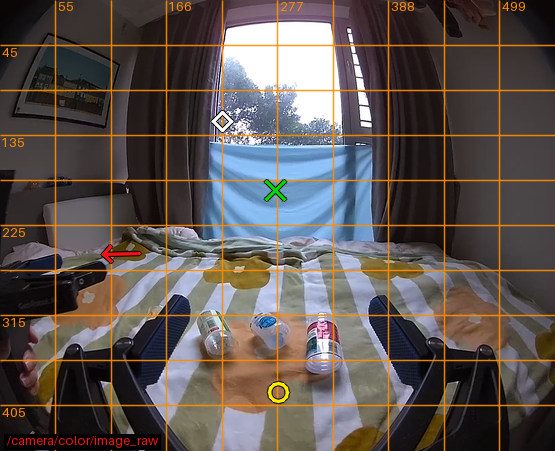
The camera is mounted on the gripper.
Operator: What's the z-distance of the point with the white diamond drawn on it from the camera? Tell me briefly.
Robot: Approximately 125.9 cm.
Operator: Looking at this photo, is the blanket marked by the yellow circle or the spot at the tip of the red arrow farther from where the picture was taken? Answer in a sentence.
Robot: The spot at the tip of the red arrow lies farther out.
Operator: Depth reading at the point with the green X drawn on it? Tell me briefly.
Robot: 130.8 cm or so.
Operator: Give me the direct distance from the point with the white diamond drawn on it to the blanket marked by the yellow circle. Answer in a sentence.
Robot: My estimate is 147.4 cm.
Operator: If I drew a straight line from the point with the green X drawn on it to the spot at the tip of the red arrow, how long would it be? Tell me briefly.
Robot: Just about 102.6 cm.
